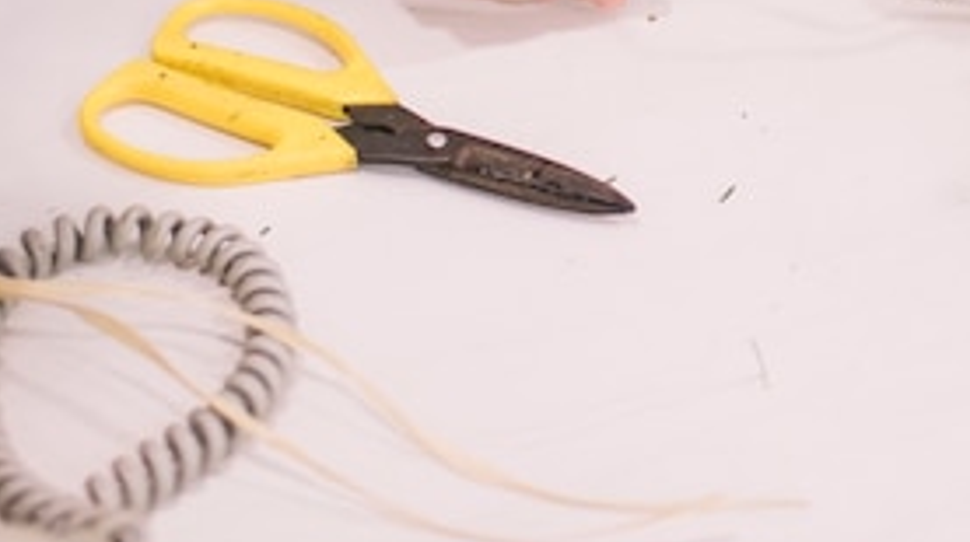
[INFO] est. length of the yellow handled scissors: 17.4 centimeters
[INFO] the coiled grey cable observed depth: 107.2 centimeters
